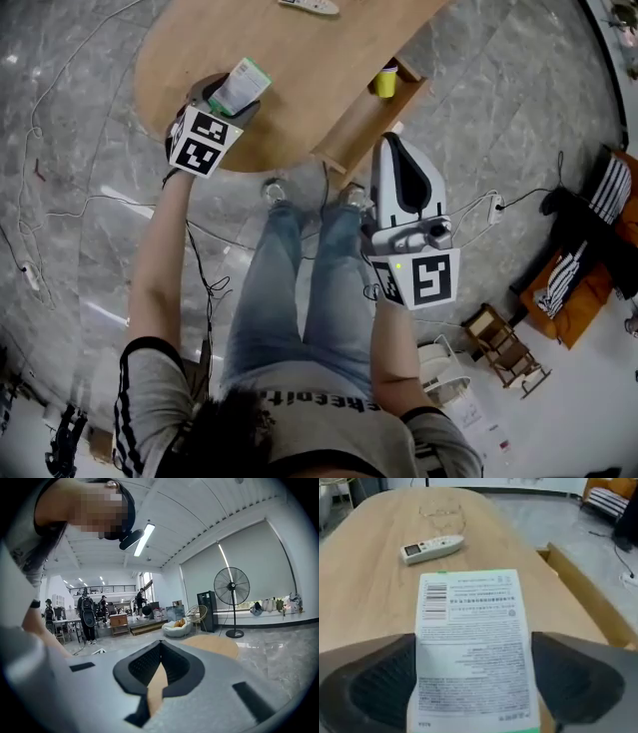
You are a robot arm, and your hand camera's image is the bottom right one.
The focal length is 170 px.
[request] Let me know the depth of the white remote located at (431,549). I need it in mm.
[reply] 287mm
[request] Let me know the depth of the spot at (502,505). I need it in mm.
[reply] 1761mm
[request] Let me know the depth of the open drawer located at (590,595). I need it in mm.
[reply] 359mm
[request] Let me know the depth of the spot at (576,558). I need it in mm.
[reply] 1161mm
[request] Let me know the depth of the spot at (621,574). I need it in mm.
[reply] 1054mm
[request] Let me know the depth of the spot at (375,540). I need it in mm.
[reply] 326mm
